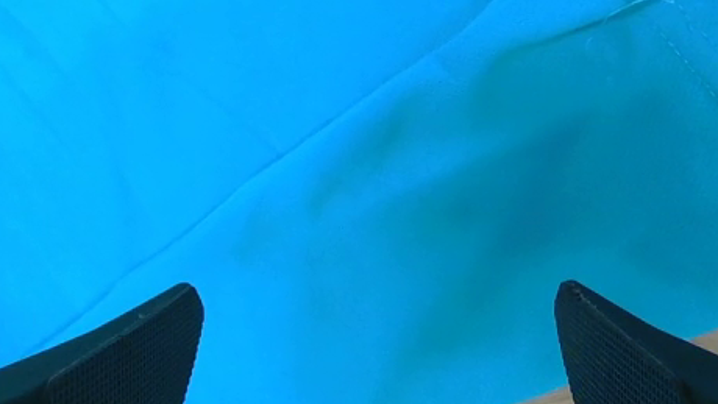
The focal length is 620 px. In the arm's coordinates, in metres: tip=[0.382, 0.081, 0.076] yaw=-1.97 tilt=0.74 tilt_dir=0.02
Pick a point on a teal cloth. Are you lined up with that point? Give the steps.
Teal cloth: pixel (383, 88)
Going straight down, the gripper lands at: (445, 238)
Offset right in the image ≈ -0.021 m
Offset up in the image ≈ 0.050 m
Image right, in the arm's axes = (cos(yaw), sin(yaw)) = (cos(-1.97), sin(-1.97)) = (-0.389, -0.921)
Image up, in the arm's axes = (-sin(yaw), cos(yaw)) = (0.921, -0.389)
Move = offset right * image right + offset up * image up = -0.021 * (-0.389, -0.921) + 0.050 * (0.921, -0.389) = (0.054, 0.000) m
New position = tip + move = (0.382, 0.081) + (0.054, 0.000) = (0.436, 0.081) m
Distance to move = sqrt(0.054^2 + 0.000^2) = 0.054 m
Lined up (within 0.02 m)? 0.054 >= 0.02, so no
